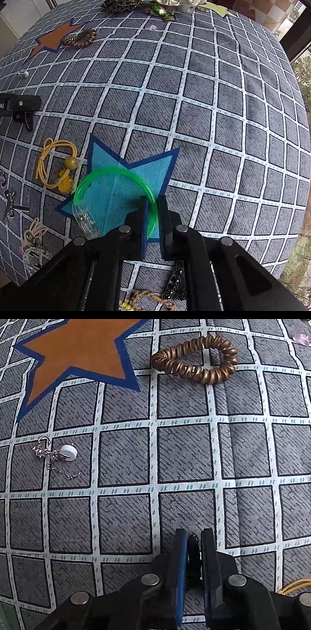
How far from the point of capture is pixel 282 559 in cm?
12.6

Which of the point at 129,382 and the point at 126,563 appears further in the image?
the point at 129,382

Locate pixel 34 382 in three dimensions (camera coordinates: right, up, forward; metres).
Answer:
(-0.112, 0.081, 0.173)

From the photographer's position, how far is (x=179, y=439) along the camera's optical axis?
14.8 centimetres

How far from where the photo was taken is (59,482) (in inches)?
5.99

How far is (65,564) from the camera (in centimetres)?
14.2

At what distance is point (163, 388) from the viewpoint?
0.517 ft

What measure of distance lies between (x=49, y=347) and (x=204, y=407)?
0.16 meters

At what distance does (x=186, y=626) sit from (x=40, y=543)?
0.383ft

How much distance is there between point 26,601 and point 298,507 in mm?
217

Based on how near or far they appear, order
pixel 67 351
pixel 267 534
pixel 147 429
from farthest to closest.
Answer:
pixel 67 351 > pixel 147 429 > pixel 267 534

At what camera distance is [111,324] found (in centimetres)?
17.6

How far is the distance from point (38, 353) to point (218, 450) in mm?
194

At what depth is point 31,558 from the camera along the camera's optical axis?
0.477 feet

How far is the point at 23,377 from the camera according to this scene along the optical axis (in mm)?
174

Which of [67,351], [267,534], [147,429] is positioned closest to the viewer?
[267,534]

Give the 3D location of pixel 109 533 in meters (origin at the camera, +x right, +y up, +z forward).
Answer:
(-0.031, -0.038, 0.143)

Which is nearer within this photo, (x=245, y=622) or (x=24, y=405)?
(x=245, y=622)

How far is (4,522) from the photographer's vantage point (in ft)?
0.50

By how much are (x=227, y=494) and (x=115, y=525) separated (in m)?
0.07

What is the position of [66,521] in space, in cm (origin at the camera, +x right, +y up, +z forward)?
(-6.2, -3.2, 14.7)

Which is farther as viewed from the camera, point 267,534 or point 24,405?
point 24,405

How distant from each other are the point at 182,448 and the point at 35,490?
4.40 inches
